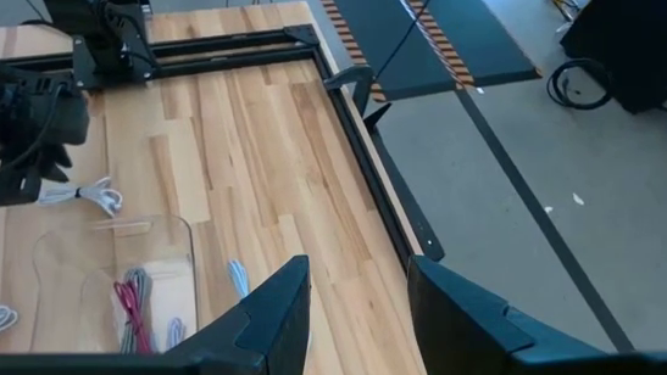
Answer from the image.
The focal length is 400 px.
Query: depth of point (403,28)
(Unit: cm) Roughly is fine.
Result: 236 centimetres
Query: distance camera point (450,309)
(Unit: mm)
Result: 79 millimetres
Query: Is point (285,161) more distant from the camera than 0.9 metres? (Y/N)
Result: N
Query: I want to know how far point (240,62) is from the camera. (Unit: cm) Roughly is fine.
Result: 77 centimetres
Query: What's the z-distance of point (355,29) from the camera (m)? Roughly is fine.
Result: 2.29 metres
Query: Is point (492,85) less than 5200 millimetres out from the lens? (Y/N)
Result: Y
